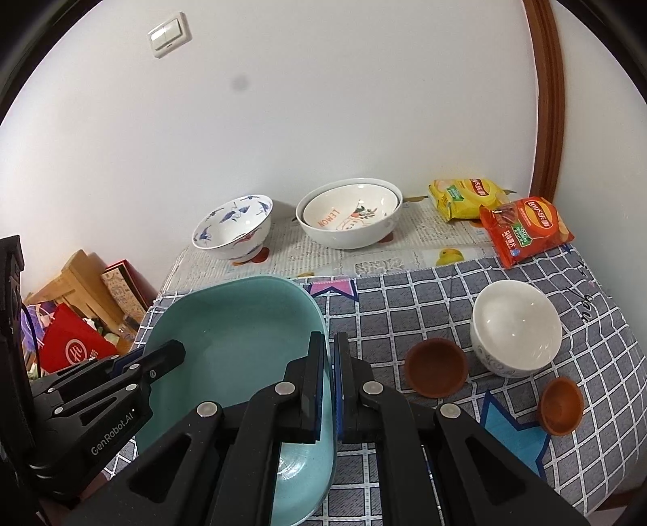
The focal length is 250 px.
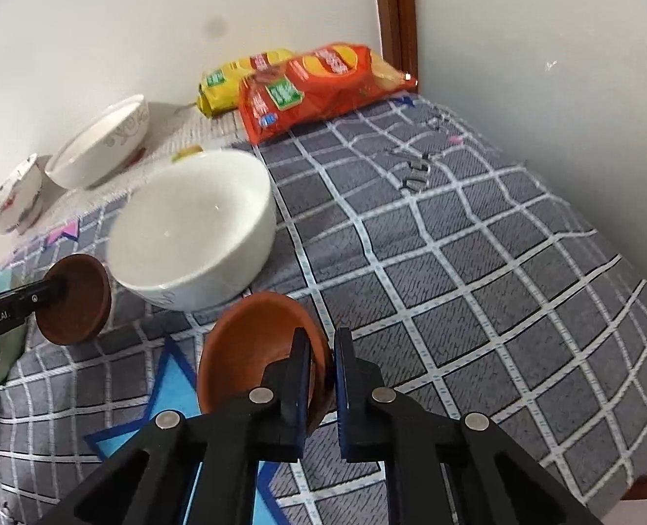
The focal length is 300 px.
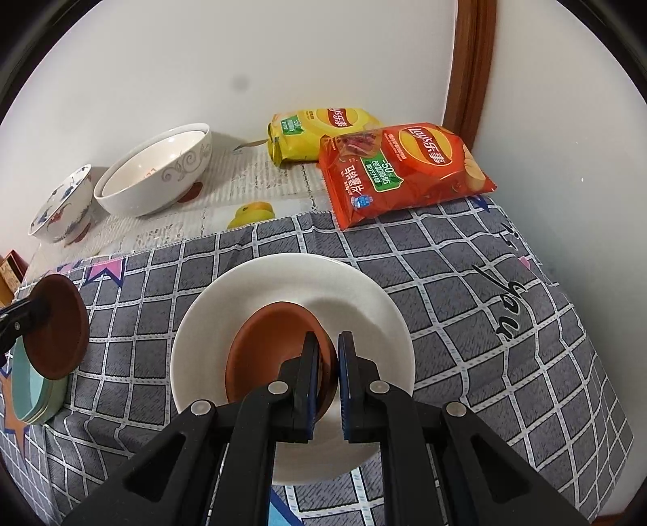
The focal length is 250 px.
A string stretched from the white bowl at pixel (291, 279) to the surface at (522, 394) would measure 19.4 cm.
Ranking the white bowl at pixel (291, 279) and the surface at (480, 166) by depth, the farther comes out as the surface at (480, 166).
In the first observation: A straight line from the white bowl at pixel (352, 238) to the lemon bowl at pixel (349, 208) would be 14.8 cm long.
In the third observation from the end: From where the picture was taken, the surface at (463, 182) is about 43.4 cm away.
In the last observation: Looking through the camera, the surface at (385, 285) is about 19.1 cm away.
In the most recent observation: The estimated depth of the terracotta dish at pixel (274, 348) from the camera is 13.1 cm.
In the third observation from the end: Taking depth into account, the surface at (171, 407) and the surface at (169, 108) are 56.6 cm apart.
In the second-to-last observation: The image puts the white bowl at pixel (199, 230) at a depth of 21.8 cm.
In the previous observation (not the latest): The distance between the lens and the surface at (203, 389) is 11.4 cm.
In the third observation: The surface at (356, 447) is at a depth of 9.1 cm.
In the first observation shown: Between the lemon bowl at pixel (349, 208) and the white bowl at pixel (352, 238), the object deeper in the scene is the lemon bowl.
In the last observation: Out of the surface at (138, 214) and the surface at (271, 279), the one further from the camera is the surface at (138, 214).
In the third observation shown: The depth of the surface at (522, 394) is 13.2 cm.
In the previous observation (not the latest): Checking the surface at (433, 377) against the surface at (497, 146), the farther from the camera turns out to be the surface at (497, 146).
